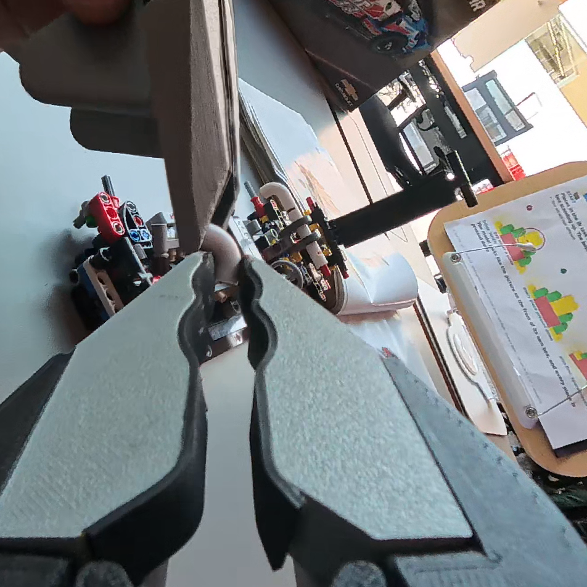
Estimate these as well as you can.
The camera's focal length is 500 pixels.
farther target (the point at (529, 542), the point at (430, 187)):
the point at (430, 187)
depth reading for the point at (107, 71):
136 millimetres
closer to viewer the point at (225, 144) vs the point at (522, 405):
the point at (225, 144)
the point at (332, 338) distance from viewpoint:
103 millimetres
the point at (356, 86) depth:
879 millimetres
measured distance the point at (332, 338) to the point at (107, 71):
99 millimetres
